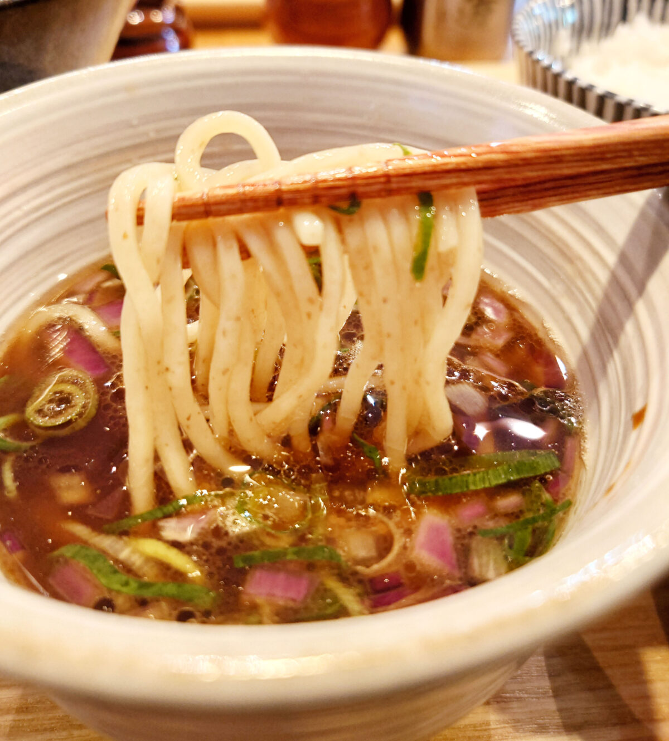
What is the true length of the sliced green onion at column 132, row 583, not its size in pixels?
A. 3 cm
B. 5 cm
A.
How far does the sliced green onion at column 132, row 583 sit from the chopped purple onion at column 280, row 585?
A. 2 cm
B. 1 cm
A.
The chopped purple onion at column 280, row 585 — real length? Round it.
1 cm
